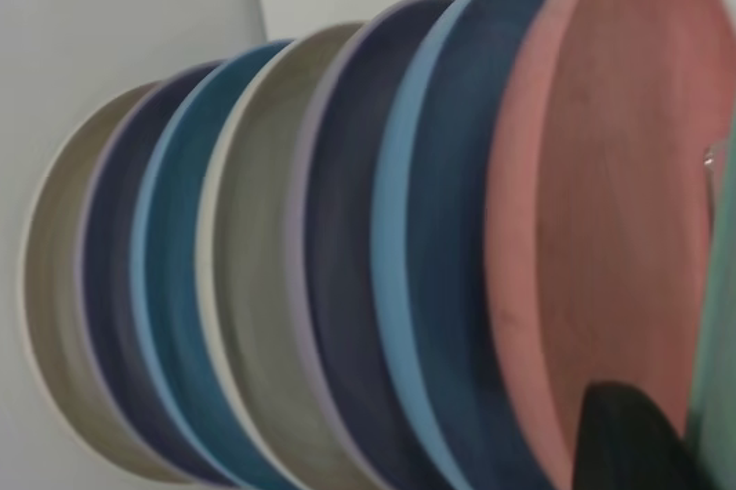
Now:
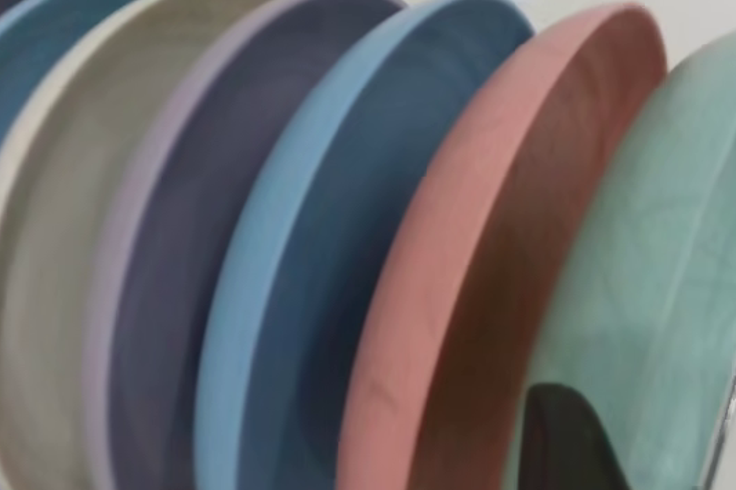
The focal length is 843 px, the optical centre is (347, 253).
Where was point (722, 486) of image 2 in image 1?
out of view
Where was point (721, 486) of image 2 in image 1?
out of view
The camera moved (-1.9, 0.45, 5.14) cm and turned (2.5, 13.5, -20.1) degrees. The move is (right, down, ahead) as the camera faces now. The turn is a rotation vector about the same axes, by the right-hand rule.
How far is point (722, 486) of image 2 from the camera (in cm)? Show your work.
Match in image 1: out of view, so can't triangulate
Depth: about 35.1 cm
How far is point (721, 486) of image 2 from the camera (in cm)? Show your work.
Match in image 1: out of view, so can't triangulate
Depth: about 35.1 cm
